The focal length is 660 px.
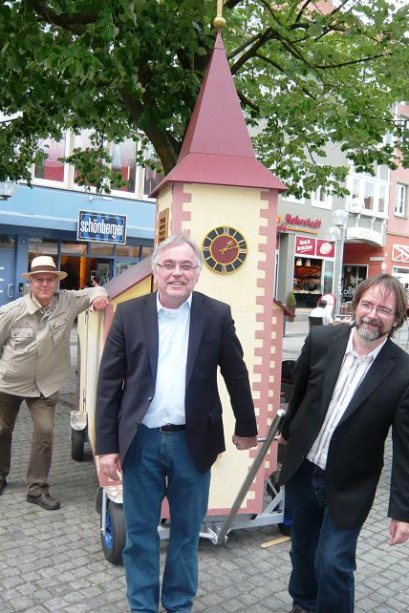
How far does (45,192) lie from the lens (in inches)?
792

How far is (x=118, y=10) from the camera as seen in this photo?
19.7 feet

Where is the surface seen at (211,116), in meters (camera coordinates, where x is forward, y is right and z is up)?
(4.64, 0.05, 1.33)

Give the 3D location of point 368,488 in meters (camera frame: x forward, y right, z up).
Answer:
(2.98, 0.74, -0.82)

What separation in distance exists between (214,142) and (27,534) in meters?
3.04

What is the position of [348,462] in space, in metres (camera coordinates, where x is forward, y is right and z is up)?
(2.96, 0.65, -0.70)

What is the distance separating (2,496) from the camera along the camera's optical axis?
5.40 m

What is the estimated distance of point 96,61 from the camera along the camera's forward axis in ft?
18.8

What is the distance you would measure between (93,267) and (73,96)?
15253mm

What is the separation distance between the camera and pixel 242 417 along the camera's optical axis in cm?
330

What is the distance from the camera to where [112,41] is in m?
5.97

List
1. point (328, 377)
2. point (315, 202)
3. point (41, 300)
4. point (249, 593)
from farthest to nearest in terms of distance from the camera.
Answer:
point (315, 202) > point (41, 300) > point (249, 593) > point (328, 377)

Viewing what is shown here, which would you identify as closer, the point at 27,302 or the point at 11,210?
the point at 27,302

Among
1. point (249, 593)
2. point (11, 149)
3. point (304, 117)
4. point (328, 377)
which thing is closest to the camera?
point (328, 377)

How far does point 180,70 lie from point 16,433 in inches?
177

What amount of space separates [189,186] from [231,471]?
1.95 metres

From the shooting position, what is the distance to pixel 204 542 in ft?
15.1

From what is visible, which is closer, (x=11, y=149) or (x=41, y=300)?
(x=41, y=300)

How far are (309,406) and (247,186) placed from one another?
183 cm

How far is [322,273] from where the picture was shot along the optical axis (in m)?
31.3

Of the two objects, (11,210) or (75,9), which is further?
(11,210)

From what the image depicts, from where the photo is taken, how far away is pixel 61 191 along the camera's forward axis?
20.5 meters

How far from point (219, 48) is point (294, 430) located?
2.94 meters
